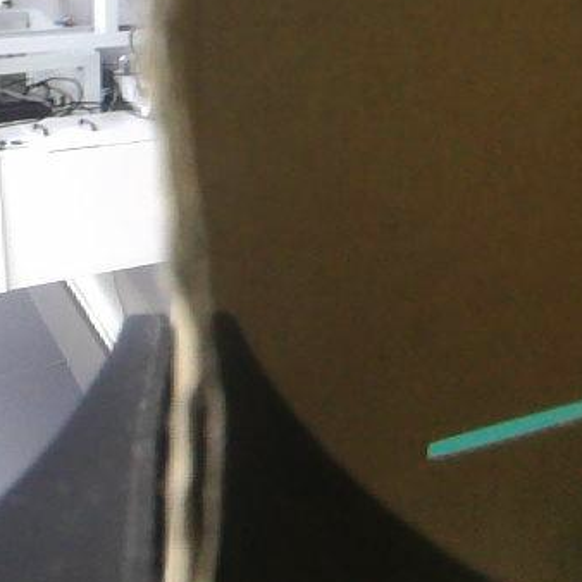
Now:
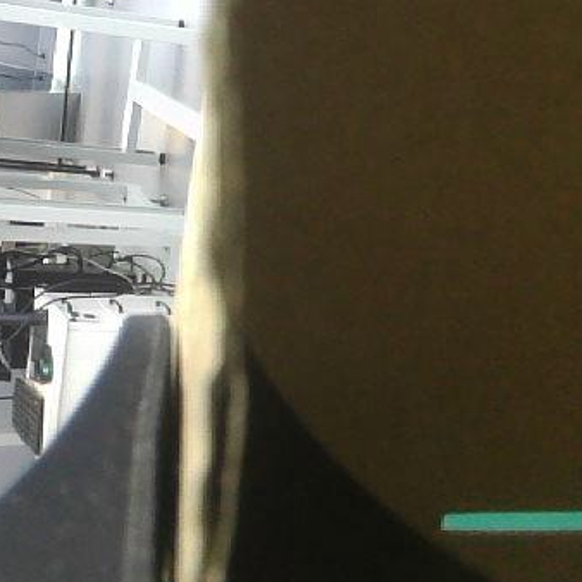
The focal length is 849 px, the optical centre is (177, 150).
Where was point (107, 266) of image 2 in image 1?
[23, 93]
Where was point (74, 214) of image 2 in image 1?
out of view
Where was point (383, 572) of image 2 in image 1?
on the gripper
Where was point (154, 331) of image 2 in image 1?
on the gripper
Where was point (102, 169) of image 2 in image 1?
out of view
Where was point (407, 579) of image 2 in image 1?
on the gripper
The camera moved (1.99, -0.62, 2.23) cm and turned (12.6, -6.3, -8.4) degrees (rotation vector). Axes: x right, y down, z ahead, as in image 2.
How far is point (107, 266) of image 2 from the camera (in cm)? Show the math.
Same point in image 1: (23, 93)
Lens distortion: small
Corrected for the turn = (23, 93) rotated by (-12.6, 6.3, 8.4) degrees = (113, 265)
Shift in x = 113 - 107 = 6 px, too small to triangulate
Depth by eye ≈ 334.6 cm
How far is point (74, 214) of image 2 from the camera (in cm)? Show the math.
Same point in image 1: out of view, so can't triangulate
Depth by eye ≈ 300.2 cm
